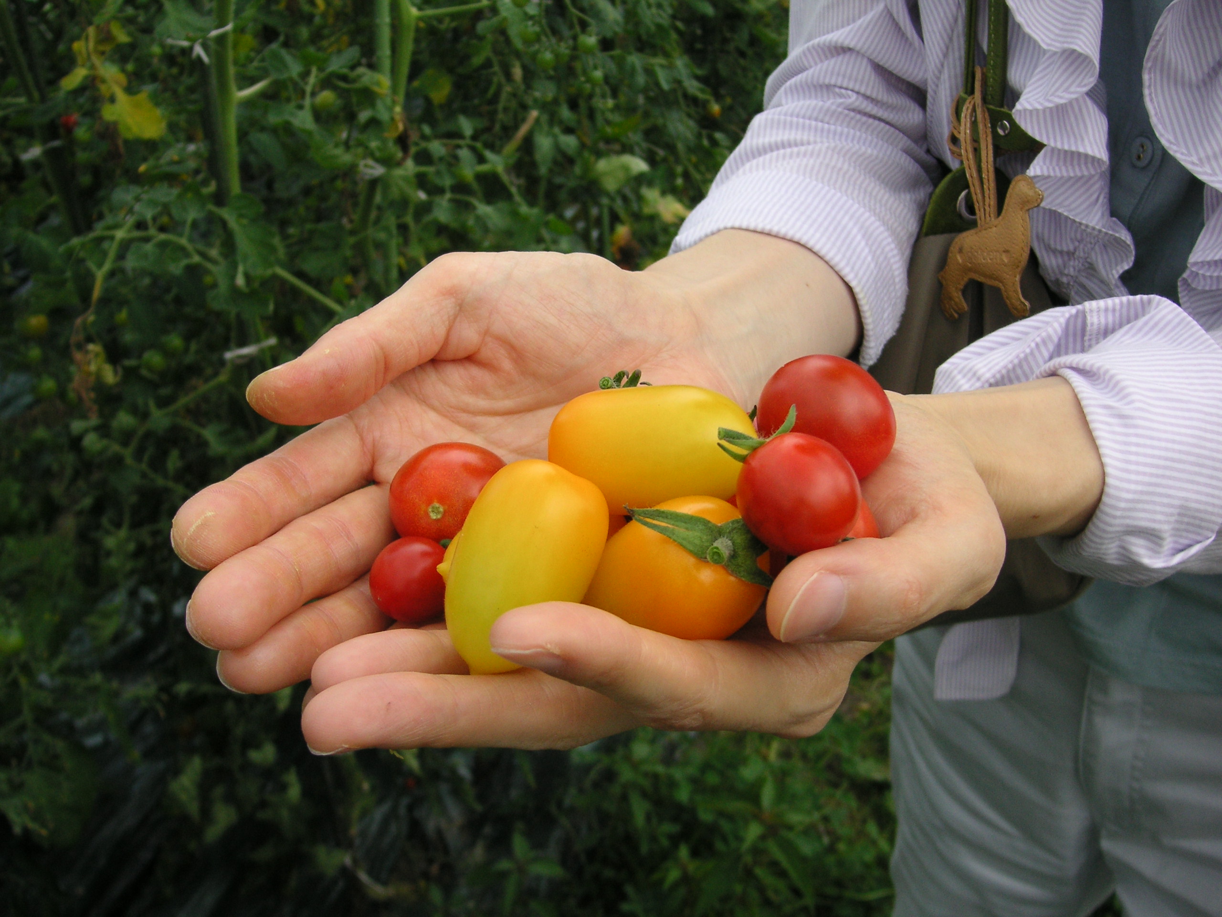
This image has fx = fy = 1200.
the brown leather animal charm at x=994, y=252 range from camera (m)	0.355
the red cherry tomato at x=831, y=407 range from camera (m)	0.297
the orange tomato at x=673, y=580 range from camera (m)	0.286
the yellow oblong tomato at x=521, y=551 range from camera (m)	0.289
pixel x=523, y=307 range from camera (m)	0.365
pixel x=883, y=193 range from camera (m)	0.405
